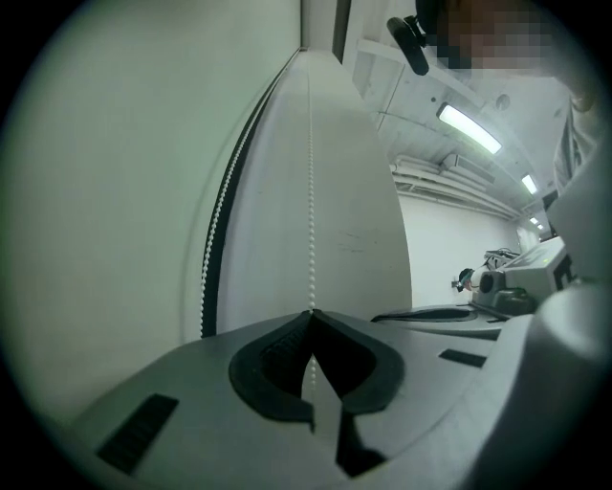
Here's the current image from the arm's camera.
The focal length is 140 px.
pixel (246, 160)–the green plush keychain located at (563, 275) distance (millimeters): not in the image
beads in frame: yes
